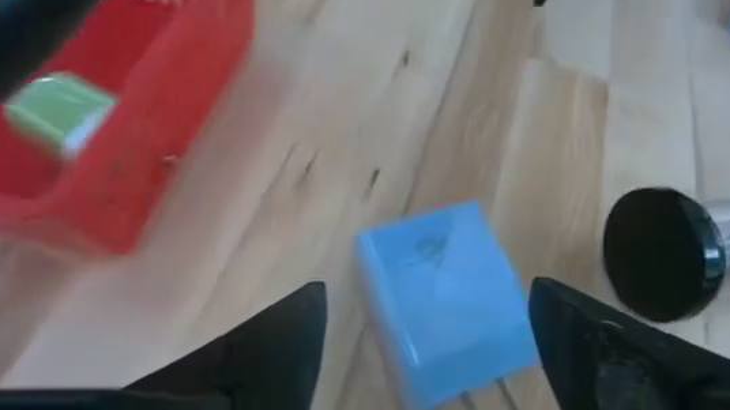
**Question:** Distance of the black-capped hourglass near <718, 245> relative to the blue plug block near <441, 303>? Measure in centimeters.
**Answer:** 8.6 cm

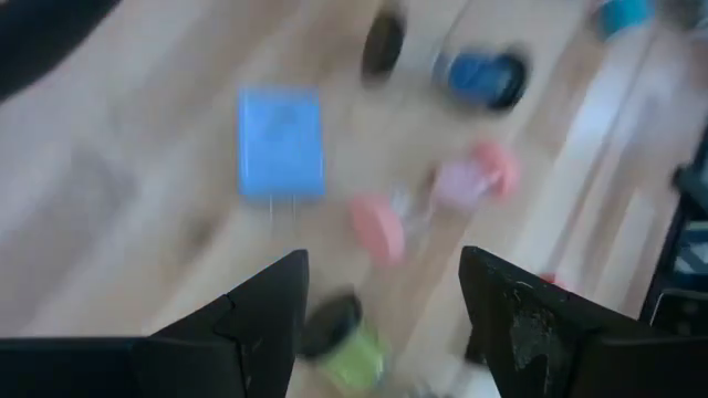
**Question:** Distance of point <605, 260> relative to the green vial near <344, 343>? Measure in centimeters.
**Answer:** 24.6 cm

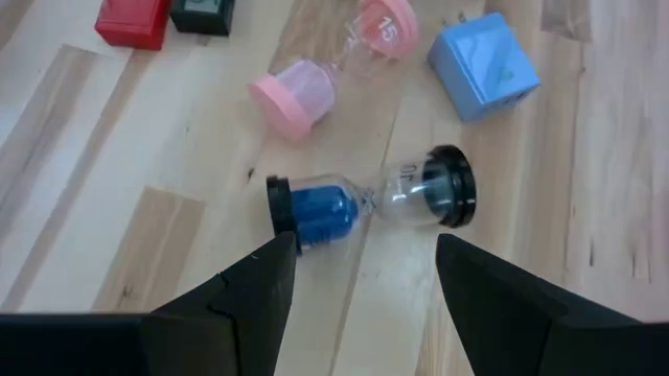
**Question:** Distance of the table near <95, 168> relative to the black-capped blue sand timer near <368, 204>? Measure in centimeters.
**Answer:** 16.1 cm

